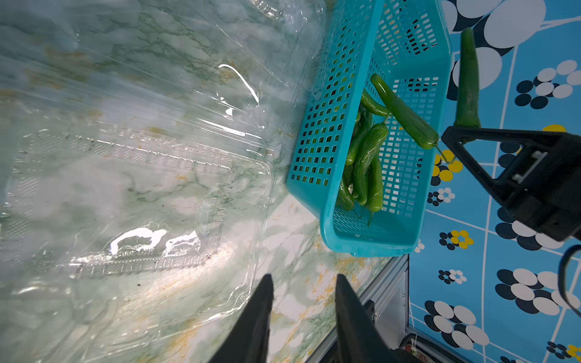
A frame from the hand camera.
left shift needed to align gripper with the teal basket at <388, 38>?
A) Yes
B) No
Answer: B)
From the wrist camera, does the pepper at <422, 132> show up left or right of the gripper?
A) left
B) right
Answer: B)
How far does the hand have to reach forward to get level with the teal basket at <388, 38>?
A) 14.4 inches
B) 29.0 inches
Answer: A)
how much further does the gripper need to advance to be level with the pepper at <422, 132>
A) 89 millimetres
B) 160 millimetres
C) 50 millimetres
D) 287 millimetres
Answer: B)
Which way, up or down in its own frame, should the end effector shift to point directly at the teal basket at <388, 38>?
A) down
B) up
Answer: B)
